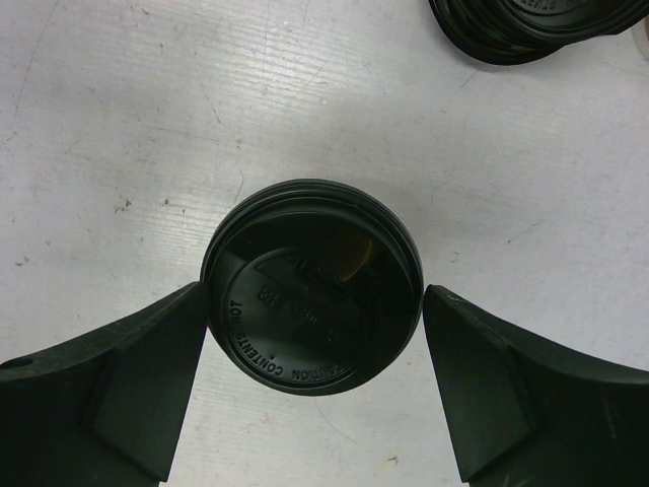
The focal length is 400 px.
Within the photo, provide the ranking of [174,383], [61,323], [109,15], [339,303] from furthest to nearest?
[61,323] > [109,15] > [339,303] > [174,383]

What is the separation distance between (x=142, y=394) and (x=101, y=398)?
0.02 meters

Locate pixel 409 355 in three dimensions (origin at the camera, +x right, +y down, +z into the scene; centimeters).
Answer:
(5.9, 7.8, 27.3)

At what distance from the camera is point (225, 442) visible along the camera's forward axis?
29.6 centimetres

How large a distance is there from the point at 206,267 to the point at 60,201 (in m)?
0.15

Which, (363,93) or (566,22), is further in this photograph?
(363,93)

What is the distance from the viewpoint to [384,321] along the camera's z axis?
14.7 cm

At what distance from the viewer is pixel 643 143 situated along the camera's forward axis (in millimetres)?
230

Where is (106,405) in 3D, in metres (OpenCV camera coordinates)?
(-0.043, 0.033, 0.079)

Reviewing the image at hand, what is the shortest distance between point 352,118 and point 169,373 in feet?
0.55

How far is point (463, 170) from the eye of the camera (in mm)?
235

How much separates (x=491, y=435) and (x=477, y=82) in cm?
19.1

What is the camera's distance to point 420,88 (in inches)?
8.70

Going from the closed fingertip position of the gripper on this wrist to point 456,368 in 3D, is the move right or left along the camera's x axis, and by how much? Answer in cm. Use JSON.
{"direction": "right", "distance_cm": 4.2}

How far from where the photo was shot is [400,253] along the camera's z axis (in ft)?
0.47

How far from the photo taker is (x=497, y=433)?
8.9cm

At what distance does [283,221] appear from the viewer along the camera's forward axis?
0.446 feet

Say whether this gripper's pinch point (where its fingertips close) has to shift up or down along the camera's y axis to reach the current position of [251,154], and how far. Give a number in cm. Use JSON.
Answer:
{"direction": "up", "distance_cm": 6.9}

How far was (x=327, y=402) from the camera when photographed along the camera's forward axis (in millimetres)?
285

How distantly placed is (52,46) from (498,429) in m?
0.27

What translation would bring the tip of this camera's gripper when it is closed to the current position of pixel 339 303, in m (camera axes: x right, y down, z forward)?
(0.009, 0.004, -0.004)

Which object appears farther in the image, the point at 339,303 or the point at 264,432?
the point at 264,432

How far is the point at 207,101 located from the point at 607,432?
0.733 feet

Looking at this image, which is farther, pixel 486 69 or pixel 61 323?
pixel 61 323

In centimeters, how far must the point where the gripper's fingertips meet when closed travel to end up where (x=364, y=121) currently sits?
11.9

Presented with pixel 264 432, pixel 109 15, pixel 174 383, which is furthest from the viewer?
pixel 264 432

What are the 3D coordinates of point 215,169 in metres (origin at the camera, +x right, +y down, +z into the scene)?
(-0.063, -0.042, 0.234)
